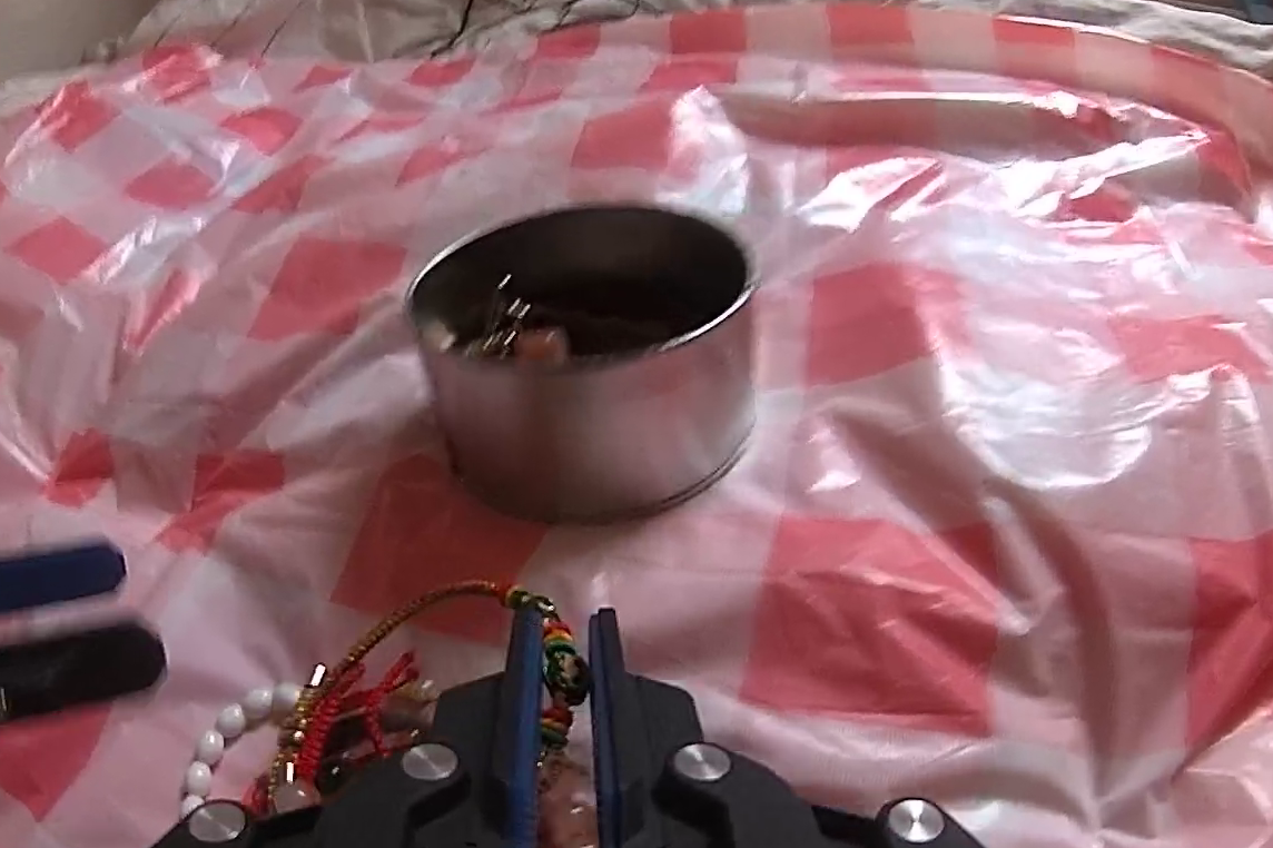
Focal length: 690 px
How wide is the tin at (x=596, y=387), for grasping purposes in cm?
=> 8.6
